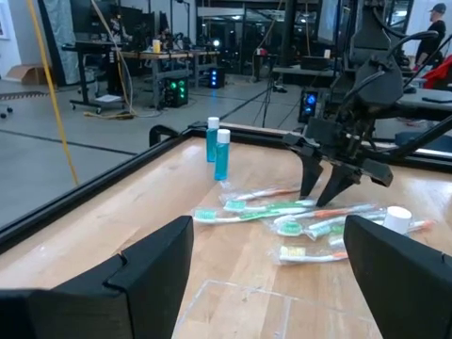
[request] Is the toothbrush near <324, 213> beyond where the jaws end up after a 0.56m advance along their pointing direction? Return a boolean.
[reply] false
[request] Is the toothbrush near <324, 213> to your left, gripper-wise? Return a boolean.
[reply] false
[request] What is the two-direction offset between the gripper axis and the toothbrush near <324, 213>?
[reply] right 0.120m / down 0.166m
